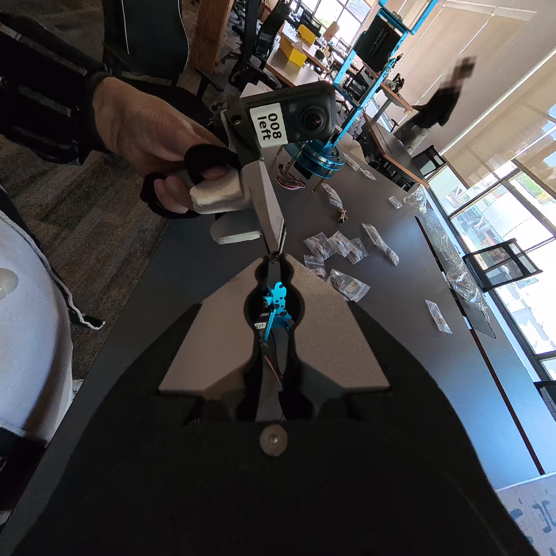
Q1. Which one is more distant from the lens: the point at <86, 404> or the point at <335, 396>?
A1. the point at <86, 404>

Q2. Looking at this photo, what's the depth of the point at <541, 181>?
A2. 3.020 m

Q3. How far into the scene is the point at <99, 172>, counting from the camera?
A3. 1.492 m

